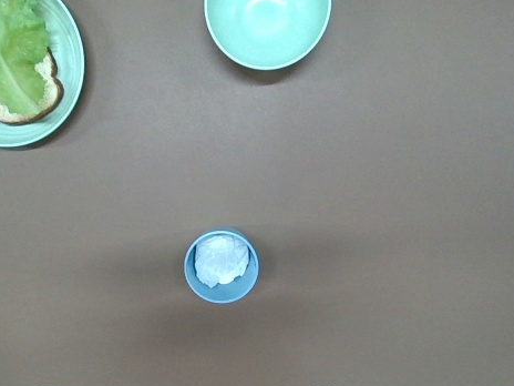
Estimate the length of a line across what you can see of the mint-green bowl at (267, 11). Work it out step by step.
True size ≈ 13.4 cm
Opposite edges: (205, 17), (329, 17)
Apparent size = 329 - 205 = 124 px
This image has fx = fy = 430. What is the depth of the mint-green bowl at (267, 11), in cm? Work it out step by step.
Distance from the camera = focal length · true size / apparent size = 430 · 13.4 / 124 = 46.5 cm
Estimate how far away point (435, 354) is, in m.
0.574
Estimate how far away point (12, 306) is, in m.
0.577
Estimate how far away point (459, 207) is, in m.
0.540
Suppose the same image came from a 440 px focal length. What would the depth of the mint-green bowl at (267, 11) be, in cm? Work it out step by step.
Distance from the camera = focal length · true size / apparent size = 440 · 13.4 / 124 = 47.5 cm
